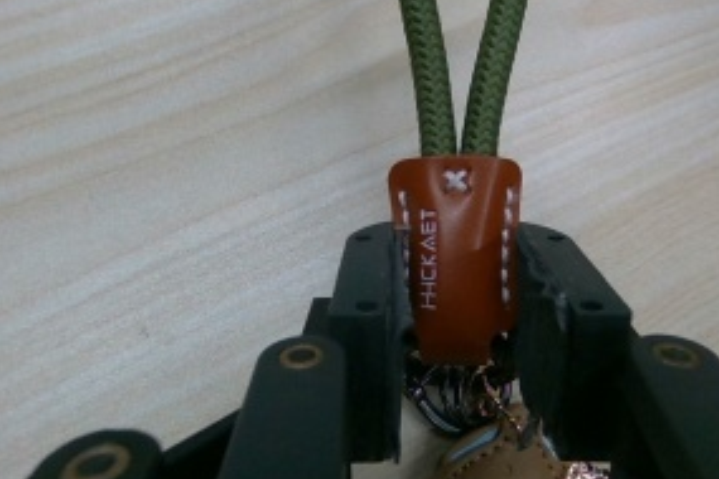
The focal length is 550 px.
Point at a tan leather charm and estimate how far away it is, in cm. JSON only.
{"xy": [452, 192], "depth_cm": 9.6}
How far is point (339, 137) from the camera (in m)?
0.141
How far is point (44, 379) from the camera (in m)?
0.117
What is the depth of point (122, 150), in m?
0.132
